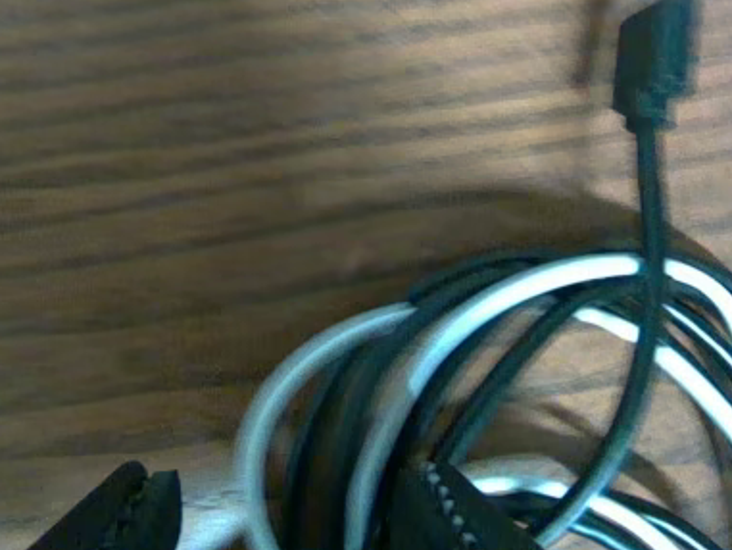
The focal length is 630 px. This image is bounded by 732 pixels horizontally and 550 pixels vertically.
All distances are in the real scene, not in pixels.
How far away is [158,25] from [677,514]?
14.6cm

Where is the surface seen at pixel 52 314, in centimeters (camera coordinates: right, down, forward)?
(-5.6, 0.7, 10.5)

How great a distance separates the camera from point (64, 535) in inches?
2.63

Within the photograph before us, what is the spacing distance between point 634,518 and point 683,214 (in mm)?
64

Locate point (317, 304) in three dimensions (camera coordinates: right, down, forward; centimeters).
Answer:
(-0.9, 0.6, 11.9)

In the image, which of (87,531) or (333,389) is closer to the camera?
(87,531)

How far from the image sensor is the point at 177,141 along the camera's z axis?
0.365 ft

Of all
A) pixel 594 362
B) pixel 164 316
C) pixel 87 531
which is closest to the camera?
pixel 87 531

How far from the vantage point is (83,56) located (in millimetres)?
106

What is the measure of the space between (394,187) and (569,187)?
3.8cm

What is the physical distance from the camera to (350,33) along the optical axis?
0.12 metres

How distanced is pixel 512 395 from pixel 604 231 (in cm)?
3.9

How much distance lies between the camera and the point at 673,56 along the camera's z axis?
0.392ft

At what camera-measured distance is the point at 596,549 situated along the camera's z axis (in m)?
0.14

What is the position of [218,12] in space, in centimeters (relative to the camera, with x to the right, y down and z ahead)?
(-2.8, -4.9, 11.3)

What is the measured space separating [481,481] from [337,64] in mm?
85

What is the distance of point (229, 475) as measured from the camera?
0.375 feet

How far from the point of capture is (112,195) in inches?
4.25

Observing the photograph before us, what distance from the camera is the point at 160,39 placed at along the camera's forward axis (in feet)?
0.36

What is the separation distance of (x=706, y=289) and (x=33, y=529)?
0.443ft

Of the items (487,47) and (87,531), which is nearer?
(87,531)

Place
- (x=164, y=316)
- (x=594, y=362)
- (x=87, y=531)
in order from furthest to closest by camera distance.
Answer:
(x=594, y=362), (x=164, y=316), (x=87, y=531)
